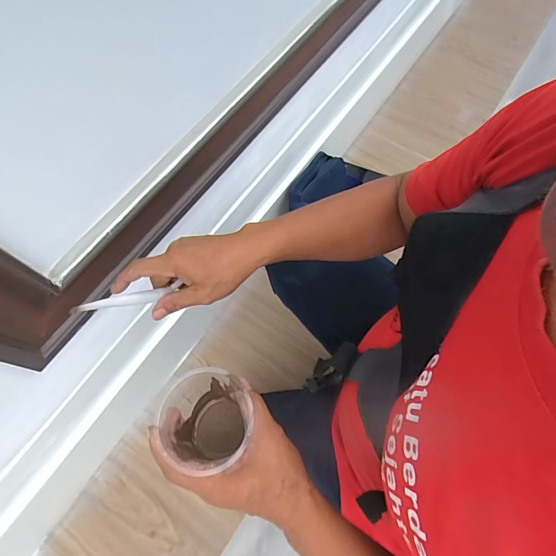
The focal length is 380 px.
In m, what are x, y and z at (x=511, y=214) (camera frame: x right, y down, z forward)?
(0.157, -0.043, 0.252)

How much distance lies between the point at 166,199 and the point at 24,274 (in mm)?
211

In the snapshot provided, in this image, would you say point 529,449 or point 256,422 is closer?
point 529,449

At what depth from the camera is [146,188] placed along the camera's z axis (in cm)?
50.3

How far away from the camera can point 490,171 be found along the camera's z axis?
0.296 meters

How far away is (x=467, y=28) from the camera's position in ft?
4.513

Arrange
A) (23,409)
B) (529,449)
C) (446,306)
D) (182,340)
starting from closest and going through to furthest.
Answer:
1. (529,449)
2. (446,306)
3. (23,409)
4. (182,340)

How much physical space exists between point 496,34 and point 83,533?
196.0cm

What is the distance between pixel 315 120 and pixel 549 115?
653mm

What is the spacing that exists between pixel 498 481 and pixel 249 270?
12.10 inches

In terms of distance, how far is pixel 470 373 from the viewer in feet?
0.750

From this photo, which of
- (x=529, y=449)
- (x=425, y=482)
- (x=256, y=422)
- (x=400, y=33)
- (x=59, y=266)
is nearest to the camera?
(x=529, y=449)

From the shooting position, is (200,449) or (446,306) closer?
(446,306)

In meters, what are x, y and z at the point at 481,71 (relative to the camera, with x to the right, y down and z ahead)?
(0.728, -0.741, 1.321)

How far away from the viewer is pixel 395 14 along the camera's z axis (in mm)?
923

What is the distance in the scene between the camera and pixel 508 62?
4.395ft

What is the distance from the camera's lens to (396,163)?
1.133m

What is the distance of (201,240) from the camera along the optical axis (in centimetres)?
45.2

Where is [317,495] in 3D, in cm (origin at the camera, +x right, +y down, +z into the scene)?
(3.7, 19.7, 35.3)

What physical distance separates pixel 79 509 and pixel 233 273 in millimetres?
699

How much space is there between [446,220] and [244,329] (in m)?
0.713

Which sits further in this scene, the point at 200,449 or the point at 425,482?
the point at 200,449

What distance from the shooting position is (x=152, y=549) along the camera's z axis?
2.562ft
